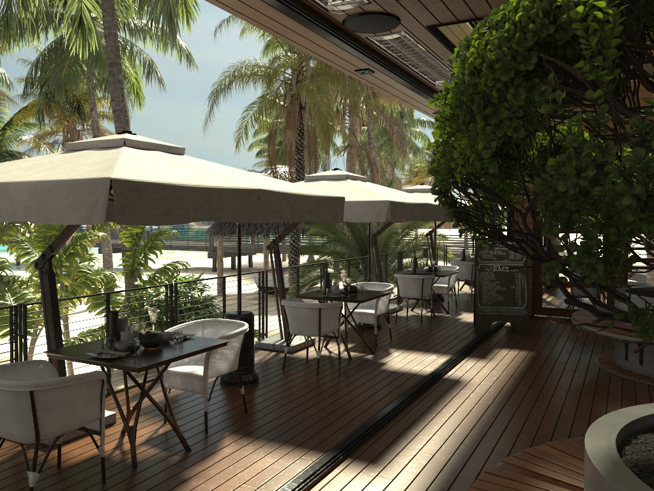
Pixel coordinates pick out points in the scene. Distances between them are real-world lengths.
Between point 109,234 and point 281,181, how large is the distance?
74.1ft

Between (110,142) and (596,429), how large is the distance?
3283mm

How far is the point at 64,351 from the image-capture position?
4.01m

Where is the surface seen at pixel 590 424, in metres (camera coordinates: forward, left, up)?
(4.67, -2.17, -1.56)

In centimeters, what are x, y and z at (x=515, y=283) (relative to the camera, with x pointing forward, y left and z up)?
(844, -281, -73)

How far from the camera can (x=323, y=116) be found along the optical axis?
14.5 m

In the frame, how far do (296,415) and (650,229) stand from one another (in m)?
4.22

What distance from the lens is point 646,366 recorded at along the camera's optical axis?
606 cm

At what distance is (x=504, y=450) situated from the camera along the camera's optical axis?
4.14m

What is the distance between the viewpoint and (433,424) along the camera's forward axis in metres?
4.67

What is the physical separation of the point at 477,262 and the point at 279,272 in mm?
3131

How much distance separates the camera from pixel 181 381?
15.0 feet

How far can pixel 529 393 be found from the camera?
5.50m

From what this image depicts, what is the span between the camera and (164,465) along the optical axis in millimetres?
3885

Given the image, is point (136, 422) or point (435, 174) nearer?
point (435, 174)

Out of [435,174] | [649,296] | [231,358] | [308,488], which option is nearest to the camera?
[435,174]

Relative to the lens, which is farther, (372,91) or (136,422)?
(372,91)

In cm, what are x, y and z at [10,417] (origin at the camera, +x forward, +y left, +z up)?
(322, 180, -104)

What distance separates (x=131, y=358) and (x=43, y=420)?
69 centimetres

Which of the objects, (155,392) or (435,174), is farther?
(155,392)

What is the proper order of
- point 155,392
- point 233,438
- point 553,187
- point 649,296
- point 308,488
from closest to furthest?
point 553,187, point 308,488, point 233,438, point 155,392, point 649,296

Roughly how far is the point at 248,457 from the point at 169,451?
0.60 m

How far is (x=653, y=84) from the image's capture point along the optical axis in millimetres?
1422
